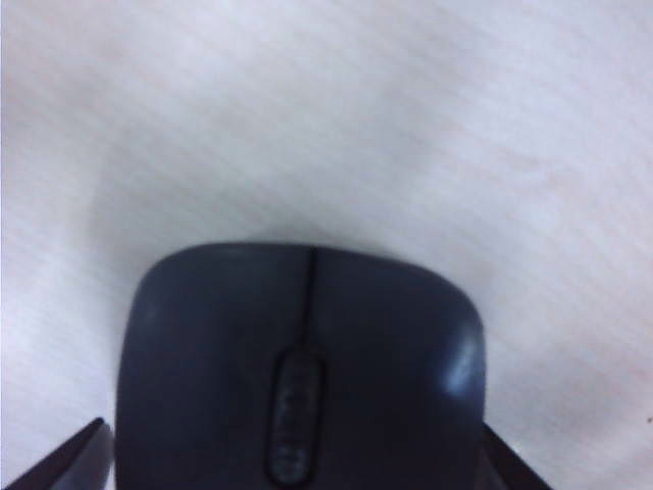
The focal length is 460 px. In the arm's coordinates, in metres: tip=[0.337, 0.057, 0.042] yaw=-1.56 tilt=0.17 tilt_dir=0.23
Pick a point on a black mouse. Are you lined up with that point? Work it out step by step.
Black mouse: pixel (297, 379)
Where the gripper would land: (289, 424)
Error right in the image ≈ 0.002 m
Error up in the image ≈ 0.015 m
Image right, in the arm's axes = (cos(yaw), sin(yaw)) = (cos(-1.56), sin(-1.56)) = (0.011, -1.000)
Image up, in the arm's axes = (-sin(yaw), cos(yaw)) = (1.000, 0.011)
Move = error right · image right + error up · image up = 0.002 · (0.011, -1.000) + 0.015 · (1.000, 0.011) = (0.015, -0.002) m
Goal = tip + move = (0.337, 0.057) + (0.015, -0.002) = (0.352, 0.055) m
Distance to move = √(0.015² + (-0.002)²) = 0.015 m
Lined up (within 0.02 m)? 0.015 < 0.02, so yes
